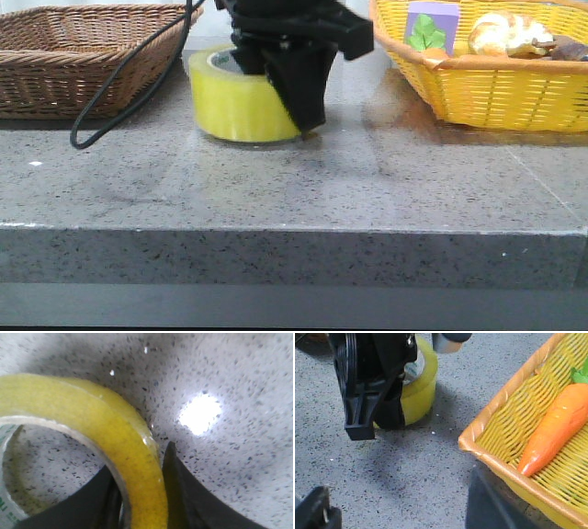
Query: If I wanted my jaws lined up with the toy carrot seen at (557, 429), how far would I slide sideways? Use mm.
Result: 157 millimeters right.
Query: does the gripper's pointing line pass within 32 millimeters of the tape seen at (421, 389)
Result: No.
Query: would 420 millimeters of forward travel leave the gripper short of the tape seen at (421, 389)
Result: No.
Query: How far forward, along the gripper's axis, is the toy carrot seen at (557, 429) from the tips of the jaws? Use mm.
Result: Roughly 247 millimeters.
